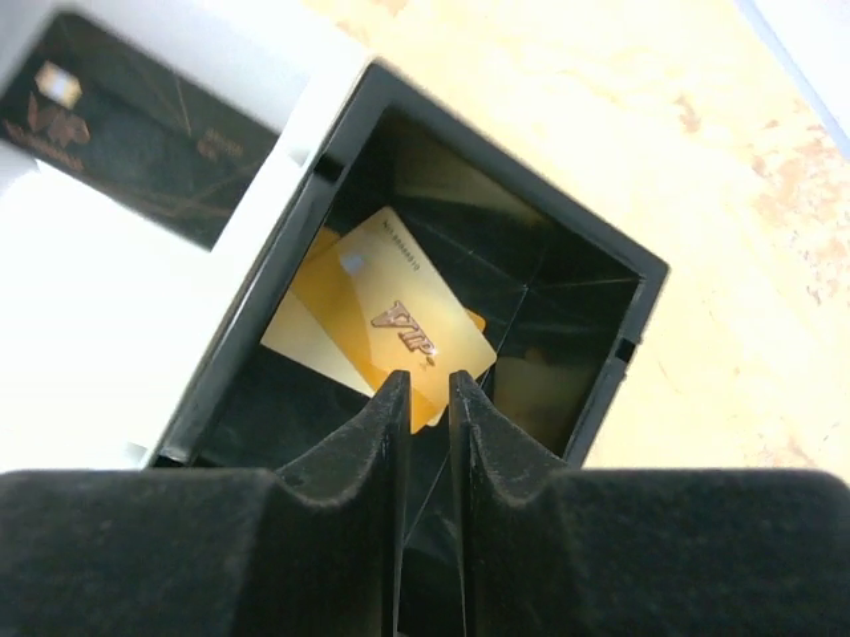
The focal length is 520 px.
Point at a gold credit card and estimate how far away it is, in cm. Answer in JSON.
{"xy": [373, 291], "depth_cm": 22.0}
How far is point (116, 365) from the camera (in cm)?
19.1
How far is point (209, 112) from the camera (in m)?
0.19
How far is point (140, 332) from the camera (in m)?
0.19
